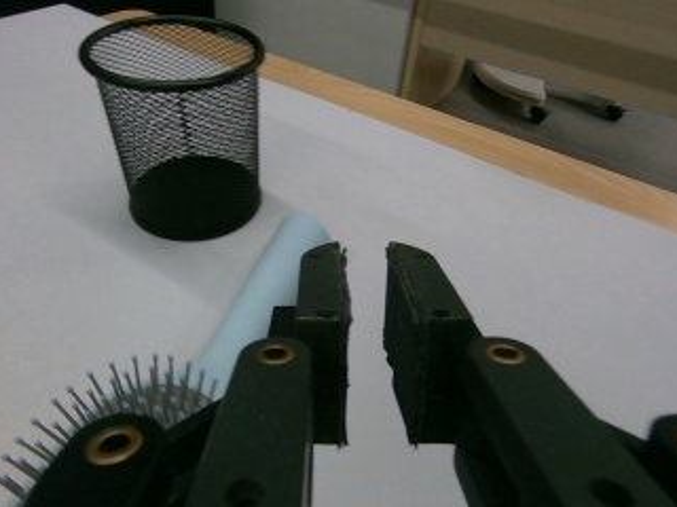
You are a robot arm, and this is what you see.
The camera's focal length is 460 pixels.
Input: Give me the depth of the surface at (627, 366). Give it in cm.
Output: I'd say 23.2 cm.
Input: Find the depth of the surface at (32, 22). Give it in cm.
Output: Maybe 48.8 cm.
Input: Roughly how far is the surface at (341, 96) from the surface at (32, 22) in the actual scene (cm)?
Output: It's about 35.1 cm.
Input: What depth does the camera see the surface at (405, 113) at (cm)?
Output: 44.9 cm from the camera.
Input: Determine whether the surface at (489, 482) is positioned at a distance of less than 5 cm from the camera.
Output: No.
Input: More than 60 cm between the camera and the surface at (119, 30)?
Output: No.
